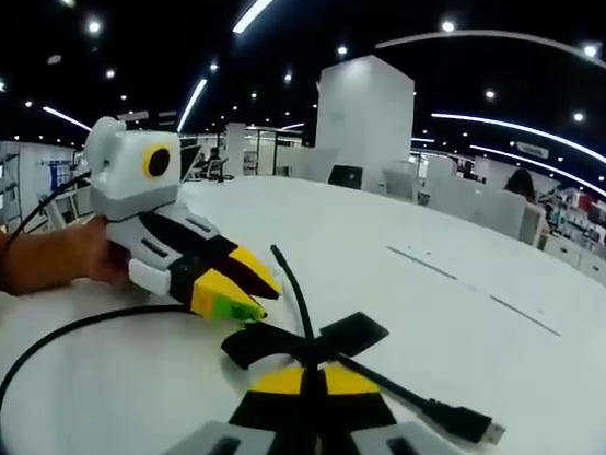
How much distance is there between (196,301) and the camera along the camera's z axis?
0.125 metres

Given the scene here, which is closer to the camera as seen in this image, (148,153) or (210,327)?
(148,153)

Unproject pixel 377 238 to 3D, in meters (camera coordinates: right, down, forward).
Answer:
(0.130, 0.018, 0.386)

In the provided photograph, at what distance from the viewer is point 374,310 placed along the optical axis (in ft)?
0.611

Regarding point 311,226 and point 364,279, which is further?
point 311,226

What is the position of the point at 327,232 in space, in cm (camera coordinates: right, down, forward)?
(4.3, 0.9, 40.2)

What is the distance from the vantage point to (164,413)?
75 millimetres

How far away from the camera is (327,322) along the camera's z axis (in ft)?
0.554

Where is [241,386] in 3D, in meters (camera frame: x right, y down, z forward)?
(-0.037, 0.090, 0.105)

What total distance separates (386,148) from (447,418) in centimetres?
315.6

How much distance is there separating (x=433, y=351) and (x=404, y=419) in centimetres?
6.7

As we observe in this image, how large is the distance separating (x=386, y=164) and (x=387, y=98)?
100.4 centimetres

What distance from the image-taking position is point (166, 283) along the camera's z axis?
12.1 centimetres

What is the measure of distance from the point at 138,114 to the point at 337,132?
16.740 feet

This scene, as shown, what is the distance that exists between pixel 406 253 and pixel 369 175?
8.689 feet

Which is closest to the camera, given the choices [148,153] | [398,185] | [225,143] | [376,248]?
[148,153]

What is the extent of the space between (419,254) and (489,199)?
709mm

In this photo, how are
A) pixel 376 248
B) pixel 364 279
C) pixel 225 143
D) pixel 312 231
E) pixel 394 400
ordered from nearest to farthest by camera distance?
1. pixel 394 400
2. pixel 364 279
3. pixel 376 248
4. pixel 312 231
5. pixel 225 143

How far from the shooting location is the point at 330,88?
9.756 feet

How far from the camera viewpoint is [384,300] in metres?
0.201

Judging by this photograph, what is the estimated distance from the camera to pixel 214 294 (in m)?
0.125

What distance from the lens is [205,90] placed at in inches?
157.20
